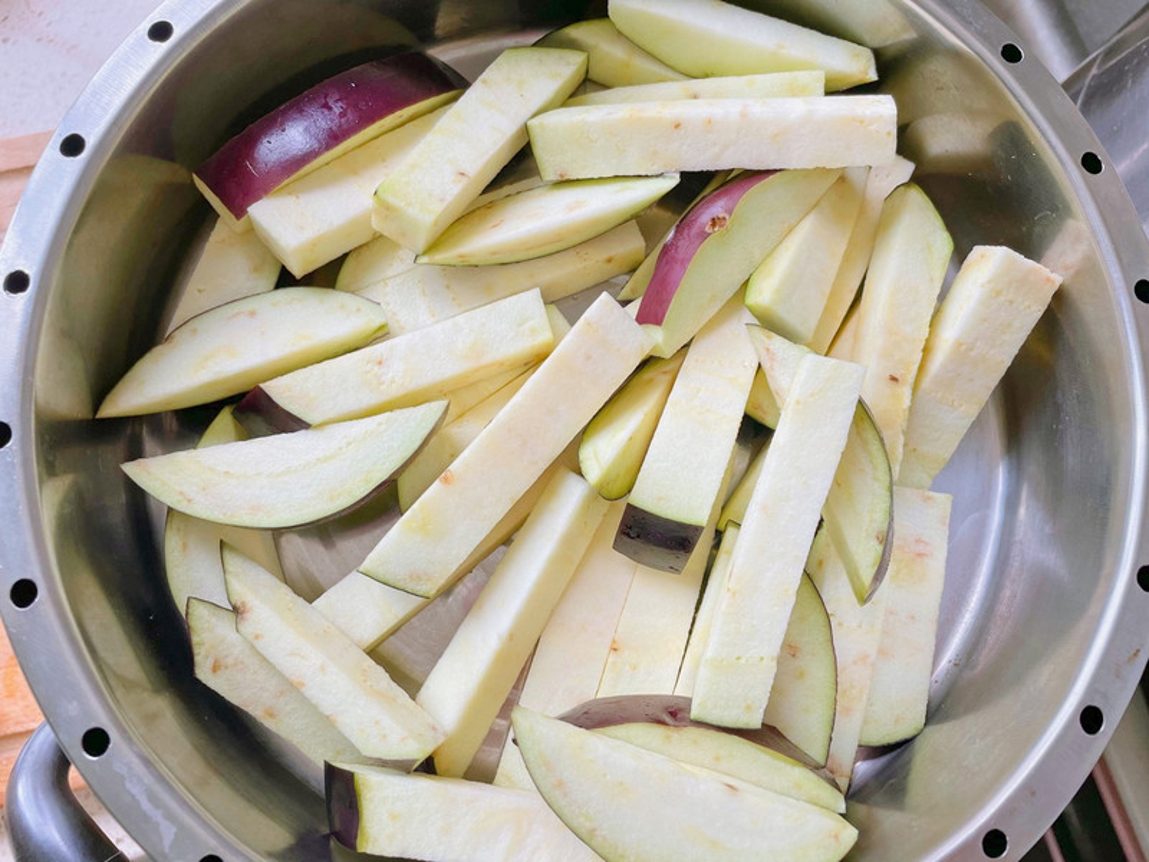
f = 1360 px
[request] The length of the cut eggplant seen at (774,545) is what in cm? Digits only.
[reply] 9.3
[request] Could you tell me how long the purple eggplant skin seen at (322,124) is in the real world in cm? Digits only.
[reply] 7.2
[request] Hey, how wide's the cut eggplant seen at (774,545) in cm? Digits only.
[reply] 1.7
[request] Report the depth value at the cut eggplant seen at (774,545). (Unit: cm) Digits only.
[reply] 33.0
